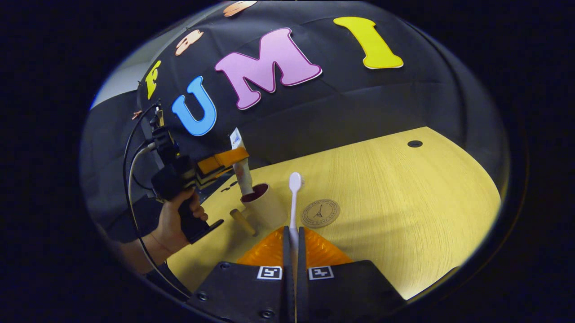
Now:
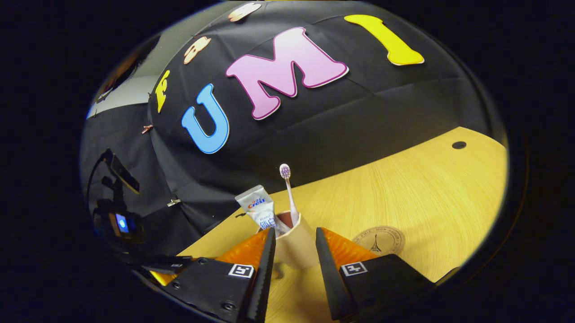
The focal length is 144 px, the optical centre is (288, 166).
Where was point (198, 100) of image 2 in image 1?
[189, 90]
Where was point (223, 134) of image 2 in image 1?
[210, 119]
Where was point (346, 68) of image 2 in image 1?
[320, 70]
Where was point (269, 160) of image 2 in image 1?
[248, 142]
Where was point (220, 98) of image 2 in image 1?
[209, 89]
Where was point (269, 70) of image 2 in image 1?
[253, 68]
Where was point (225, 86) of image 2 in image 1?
[214, 79]
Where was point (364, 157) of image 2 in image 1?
[328, 144]
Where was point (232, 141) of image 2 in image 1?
[218, 125]
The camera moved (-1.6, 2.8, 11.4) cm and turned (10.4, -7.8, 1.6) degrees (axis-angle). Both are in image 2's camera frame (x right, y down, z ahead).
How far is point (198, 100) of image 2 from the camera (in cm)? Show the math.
In image 1: (189, 90)
Lens distortion: too large to triangulate
Depth: about 50.4 cm
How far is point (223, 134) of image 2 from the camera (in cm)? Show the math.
In image 1: (210, 119)
Lens distortion: too large to triangulate
Depth: about 54.9 cm
